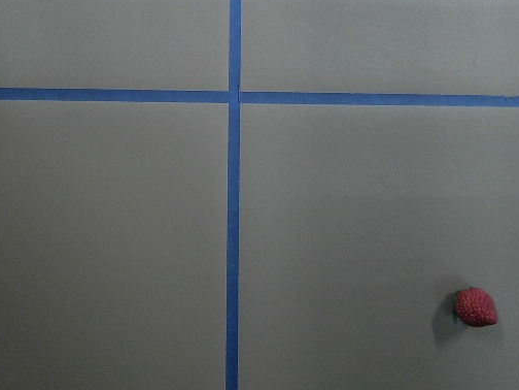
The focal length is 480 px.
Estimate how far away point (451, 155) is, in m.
0.407
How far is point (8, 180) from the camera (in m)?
0.391
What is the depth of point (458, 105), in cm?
40.8
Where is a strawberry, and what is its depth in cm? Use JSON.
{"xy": [474, 304], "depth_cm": 37.8}
